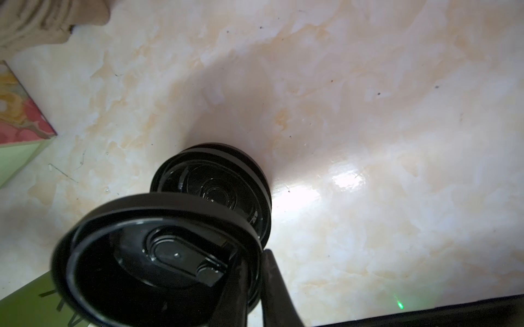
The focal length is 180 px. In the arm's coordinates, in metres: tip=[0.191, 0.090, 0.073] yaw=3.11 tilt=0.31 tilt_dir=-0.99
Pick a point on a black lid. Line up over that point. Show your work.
Black lid: at (158, 254)
Where the gripper would land: (252, 259)
Gap right in the image ≈ -0.044 m
Gap up in the image ≈ 0.007 m
Image right, in the arm's axes = (cos(yaw), sin(yaw)) = (cos(3.11), sin(3.11)) = (-1.000, 0.032)
Image up, in the arm's axes = (-sin(yaw), cos(yaw)) = (-0.032, -1.000)
Move = gap right * image right + gap up * image up = -0.044 * (-1.000, 0.032) + 0.007 * (-0.032, -1.000) = (0.044, -0.008) m
New position = tip + move = (0.191, 0.090) + (0.044, -0.008) = (0.235, 0.082) m
Length of the move = sqrt(0.044^2 + (-0.008)^2) = 0.045 m
Already lined up (within 0.02 m)? 0.045 >= 0.02, so no
